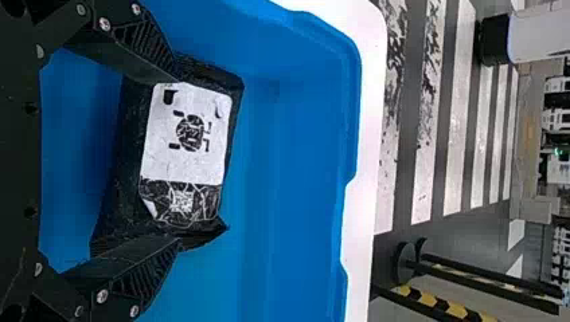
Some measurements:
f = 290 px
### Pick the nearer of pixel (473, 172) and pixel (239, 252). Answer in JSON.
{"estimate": "pixel (239, 252)"}

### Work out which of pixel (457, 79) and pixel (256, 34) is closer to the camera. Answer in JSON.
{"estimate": "pixel (256, 34)"}

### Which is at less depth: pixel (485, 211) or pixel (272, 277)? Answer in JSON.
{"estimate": "pixel (272, 277)"}

